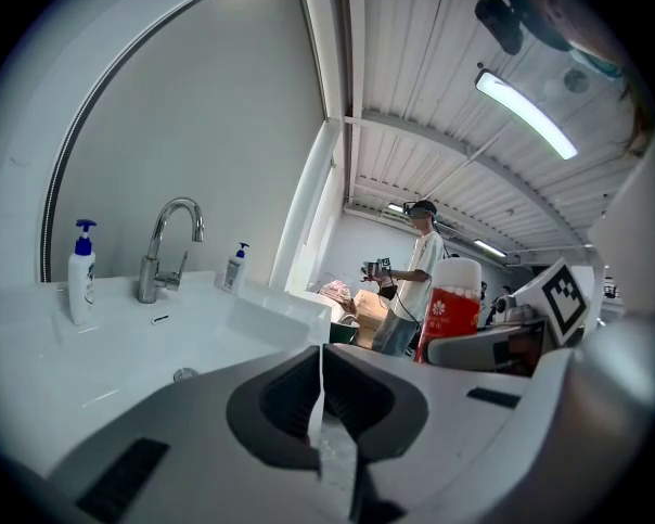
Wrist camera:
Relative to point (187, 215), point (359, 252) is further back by three hundred twenty-six centimetres.
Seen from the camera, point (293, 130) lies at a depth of one hundred two centimetres.
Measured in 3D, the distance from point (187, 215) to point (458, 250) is five hundred fifteen centimetres.
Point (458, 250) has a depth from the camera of three hundred seventy-one centimetres.
